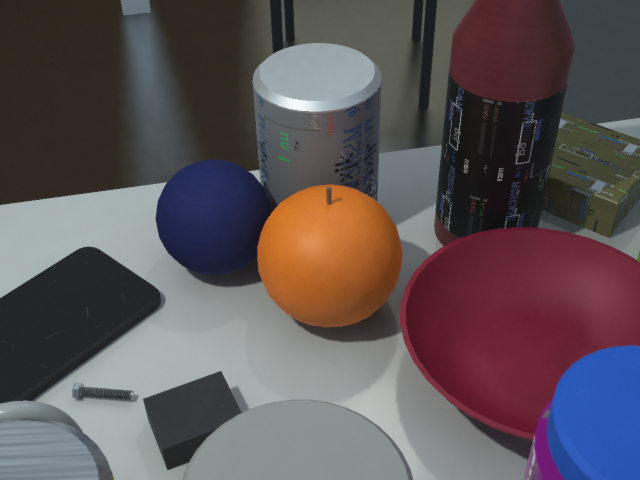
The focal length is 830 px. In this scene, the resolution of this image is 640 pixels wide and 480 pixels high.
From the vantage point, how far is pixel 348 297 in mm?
430

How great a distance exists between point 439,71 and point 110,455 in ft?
6.81

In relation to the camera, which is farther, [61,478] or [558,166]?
[558,166]

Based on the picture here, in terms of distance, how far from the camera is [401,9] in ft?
8.70

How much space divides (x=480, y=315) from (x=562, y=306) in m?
0.05

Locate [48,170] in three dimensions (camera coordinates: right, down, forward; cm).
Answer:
(-66.2, -16.9, 202.2)

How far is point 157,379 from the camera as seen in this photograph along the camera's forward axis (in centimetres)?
44.6

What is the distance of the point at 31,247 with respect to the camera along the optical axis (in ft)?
1.74

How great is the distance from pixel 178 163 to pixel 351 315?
1.65m

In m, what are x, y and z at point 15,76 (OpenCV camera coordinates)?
(-0.870, -0.467, 2.370)

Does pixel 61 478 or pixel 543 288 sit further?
pixel 543 288

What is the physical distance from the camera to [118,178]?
1993 millimetres

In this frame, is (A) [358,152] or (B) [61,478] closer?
(B) [61,478]

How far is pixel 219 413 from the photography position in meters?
0.41

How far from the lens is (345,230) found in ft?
1.40

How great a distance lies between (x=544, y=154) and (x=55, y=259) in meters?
0.30

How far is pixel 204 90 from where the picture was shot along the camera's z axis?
2.29 meters
